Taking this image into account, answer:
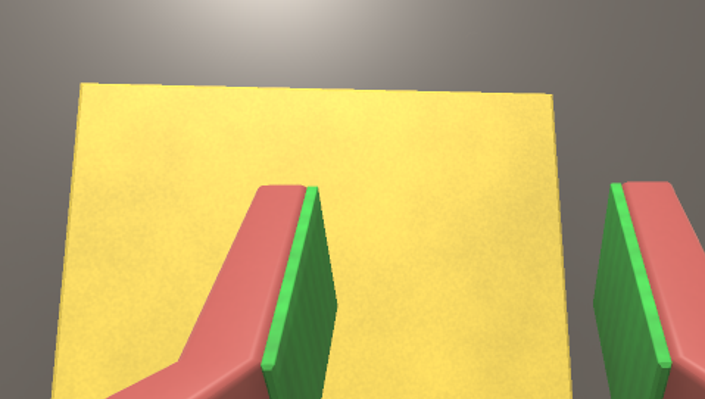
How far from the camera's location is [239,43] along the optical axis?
0.230 m

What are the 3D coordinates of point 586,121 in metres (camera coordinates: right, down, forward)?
(0.078, -0.026, 0.230)

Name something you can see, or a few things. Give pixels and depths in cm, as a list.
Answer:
- box [404, 258]: 16.3 cm

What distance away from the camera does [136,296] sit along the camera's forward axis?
0.160m

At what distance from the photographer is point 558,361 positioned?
0.526ft

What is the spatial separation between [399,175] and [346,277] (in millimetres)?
26

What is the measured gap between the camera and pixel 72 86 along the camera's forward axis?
8.90 inches

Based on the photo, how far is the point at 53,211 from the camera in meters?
0.220

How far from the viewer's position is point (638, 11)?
0.779 ft

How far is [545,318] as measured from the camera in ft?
0.531

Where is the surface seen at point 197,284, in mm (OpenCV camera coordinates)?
(-32, 18, 160)

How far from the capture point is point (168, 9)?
9.09 inches
